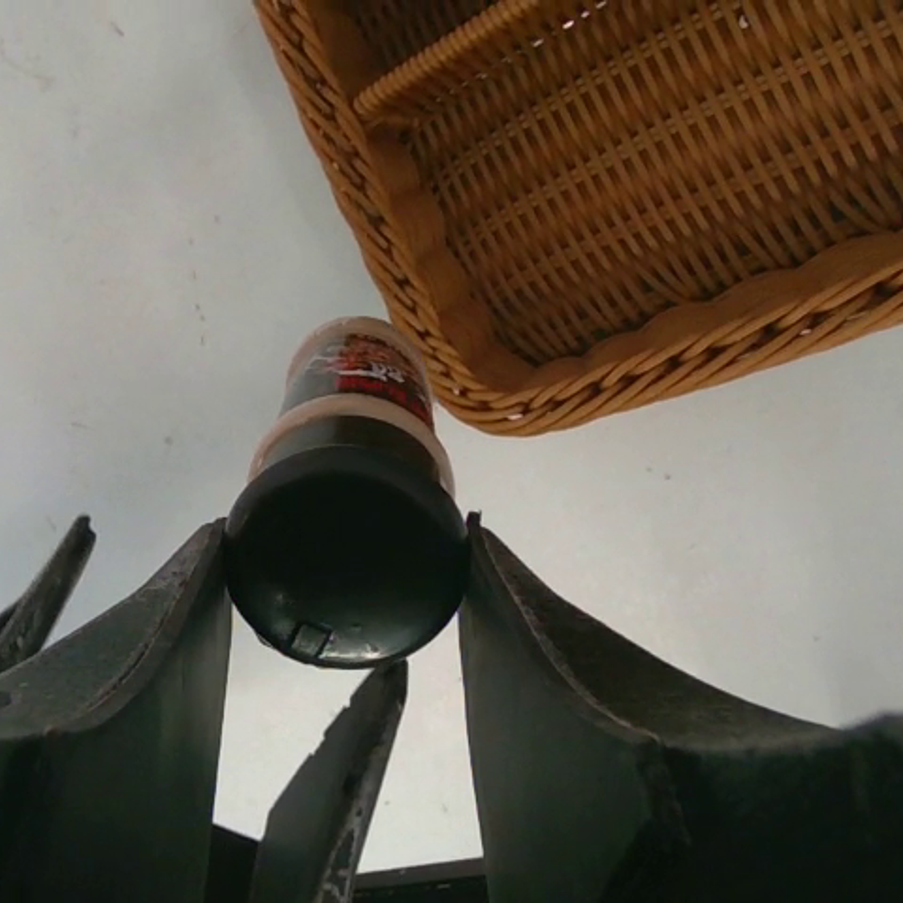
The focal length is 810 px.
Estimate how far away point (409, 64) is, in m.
0.261
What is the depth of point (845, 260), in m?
0.245
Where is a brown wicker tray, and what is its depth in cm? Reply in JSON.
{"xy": [668, 189], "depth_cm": 28.6}
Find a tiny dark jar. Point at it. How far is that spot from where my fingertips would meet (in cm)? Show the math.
Where the fingertips would meet: at (347, 544), depth: about 14.9 cm
Tiny dark jar: at (347, 527), depth: about 13.0 cm
Forward = object depth - fingertip depth = 13.0 - 14.9 = -1.9 cm
Right of the fingertips: about 0.0 cm
Down from the fingertips: about -0.5 cm
Total distance = sqrt(forward^2 + right^2 + down^2) = sqrt((-1.9)^2 + 0.0^2 + (-0.5)^2) = 2.0 cm
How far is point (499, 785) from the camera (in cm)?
10.9
